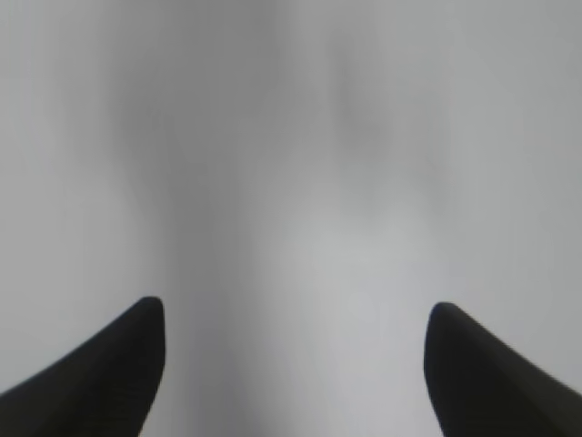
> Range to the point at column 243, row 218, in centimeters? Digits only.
22.4
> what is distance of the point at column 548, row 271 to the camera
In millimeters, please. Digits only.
216
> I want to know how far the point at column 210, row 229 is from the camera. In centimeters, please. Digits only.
22.5
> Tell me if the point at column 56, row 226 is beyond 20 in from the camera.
no
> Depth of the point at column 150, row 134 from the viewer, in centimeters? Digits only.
22.2
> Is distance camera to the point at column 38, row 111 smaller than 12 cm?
no
